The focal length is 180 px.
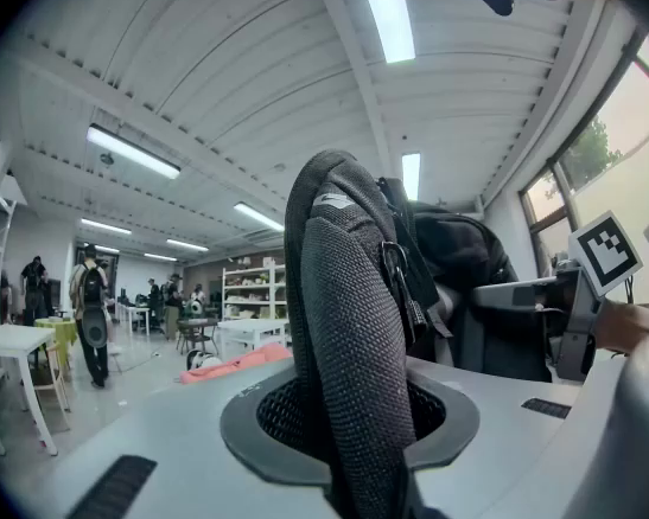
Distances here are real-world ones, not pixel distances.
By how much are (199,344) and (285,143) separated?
439.0 cm

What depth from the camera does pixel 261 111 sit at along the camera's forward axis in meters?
1.523

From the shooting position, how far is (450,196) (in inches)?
116.94

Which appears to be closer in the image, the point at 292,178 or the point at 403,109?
the point at 403,109

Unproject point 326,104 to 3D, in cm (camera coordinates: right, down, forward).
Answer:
(-1.2, -153.6, 147.5)

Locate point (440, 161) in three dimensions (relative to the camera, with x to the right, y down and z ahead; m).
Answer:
(1.656, -1.458, 2.122)

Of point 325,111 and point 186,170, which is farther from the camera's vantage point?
point 186,170

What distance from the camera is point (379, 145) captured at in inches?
69.19

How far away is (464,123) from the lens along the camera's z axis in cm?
141.5

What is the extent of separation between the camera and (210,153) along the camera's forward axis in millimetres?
1945

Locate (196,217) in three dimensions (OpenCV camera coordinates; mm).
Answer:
(-2988, -985, 3740)

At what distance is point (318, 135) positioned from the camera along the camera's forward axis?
6.161 ft

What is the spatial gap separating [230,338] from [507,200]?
15.667 ft

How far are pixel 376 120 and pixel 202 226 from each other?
4628 millimetres

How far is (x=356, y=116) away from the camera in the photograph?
62.91 inches

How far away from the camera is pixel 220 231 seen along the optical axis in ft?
15.260

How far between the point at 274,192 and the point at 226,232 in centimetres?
259.7

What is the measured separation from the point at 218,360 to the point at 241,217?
3.089m

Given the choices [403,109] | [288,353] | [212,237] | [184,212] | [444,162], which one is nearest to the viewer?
[288,353]

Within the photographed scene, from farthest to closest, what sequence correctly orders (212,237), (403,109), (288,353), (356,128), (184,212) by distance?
(212,237) → (184,212) → (356,128) → (403,109) → (288,353)

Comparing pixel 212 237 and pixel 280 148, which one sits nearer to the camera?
pixel 280 148

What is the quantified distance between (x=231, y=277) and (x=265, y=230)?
1772mm

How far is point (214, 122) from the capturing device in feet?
5.102
